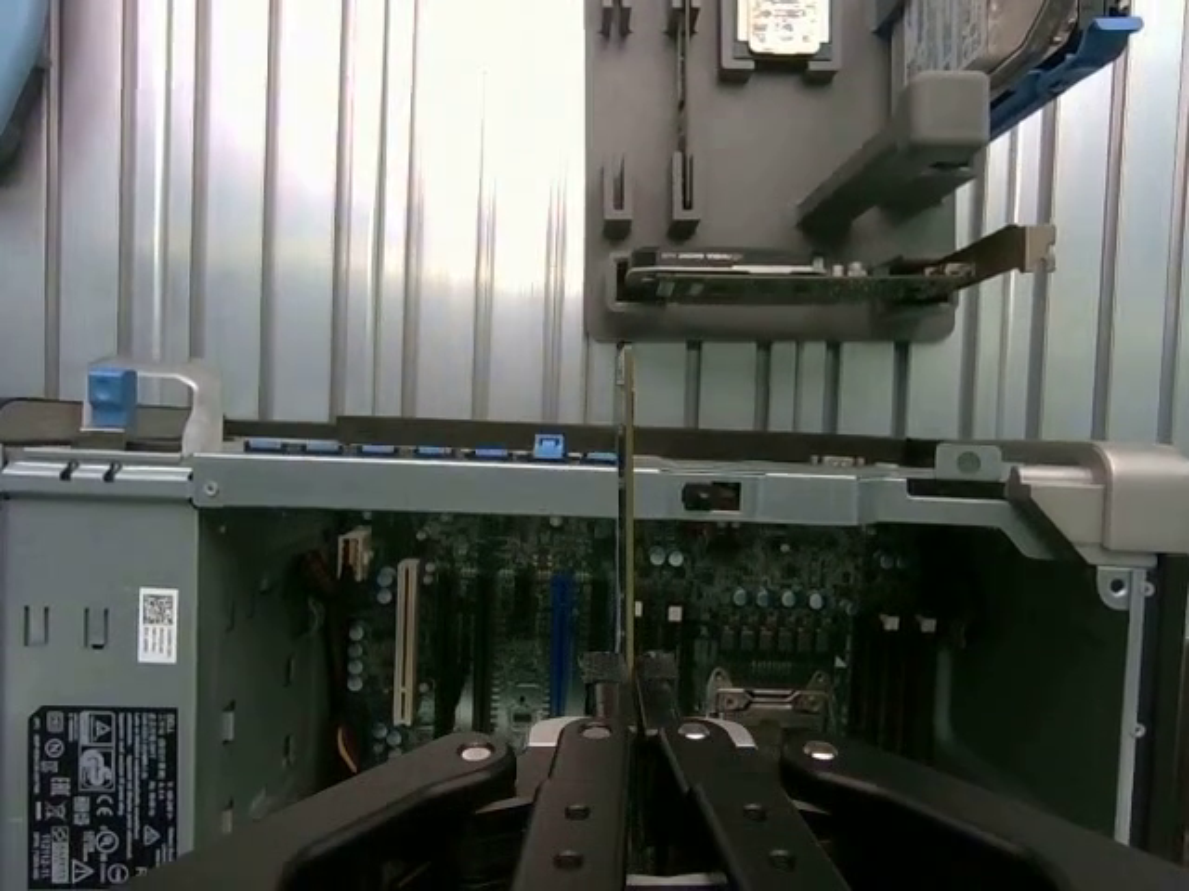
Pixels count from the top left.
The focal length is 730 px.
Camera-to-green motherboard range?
393 mm
